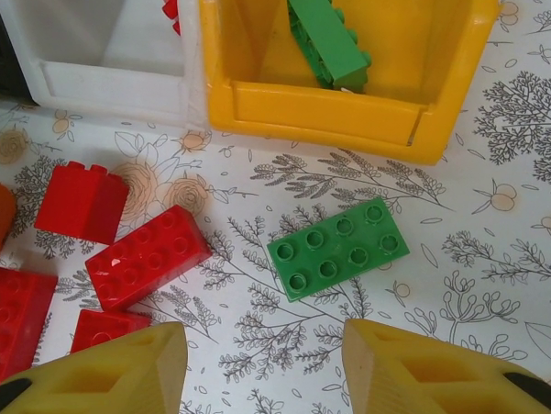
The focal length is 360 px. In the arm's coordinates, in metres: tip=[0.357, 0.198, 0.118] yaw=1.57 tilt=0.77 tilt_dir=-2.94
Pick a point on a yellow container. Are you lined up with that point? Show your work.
Yellow container: pixel (322, 115)
Going straight down, the gripper lands at: (301, 325)
Offset right in the picture ≈ 0.019 m
Offset up in the picture ≈ 0.098 m
Picture right, in the arm's axes = (cos(yaw), sin(yaw)) = (cos(1.57), sin(1.57)) = (0.001, 1.000)
Picture up, in the arm's axes = (-sin(yaw), cos(yaw)) = (-1.000, 0.001)
Move = offset right × picture right + offset up × picture up = 0.019 × (0.001, 1.000) + 0.098 × (-1.000, 0.001) = (-0.098, 0.019) m
Goal = tip + move = (0.357, 0.198) + (-0.098, 0.019) = (0.259, 0.217) m
Distance to move = √((-0.098)² + 0.019²) = 0.100 m
Lined up (within 0.02 m)? 0.100 ≥ 0.02, so no
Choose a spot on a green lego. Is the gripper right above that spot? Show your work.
Green lego: pixel (338, 247)
Going straight down, the gripper lands at: (301, 325)
Offset right in the picture ≈ 0.022 m
Offset up in the picture ≈ 0.036 m
Picture right, in the arm's axes = (cos(yaw), sin(yaw)) = (cos(1.57), sin(1.57)) = (0.001, 1.000)
Picture up, in the arm's axes = (-sin(yaw), cos(yaw)) = (-1.000, 0.001)
Move = offset right × picture right + offset up × picture up = 0.022 × (0.001, 1.000) + 0.036 × (-1.000, 0.001) = (-0.036, 0.022) m
Goal = tip + move = (0.357, 0.198) + (-0.036, 0.022) = (0.321, 0.220) m
Distance to move = √((-0.036)² + 0.022²) = 0.042 m
Lined up (within 0.02 m)? 0.042 ≥ 0.02, so no
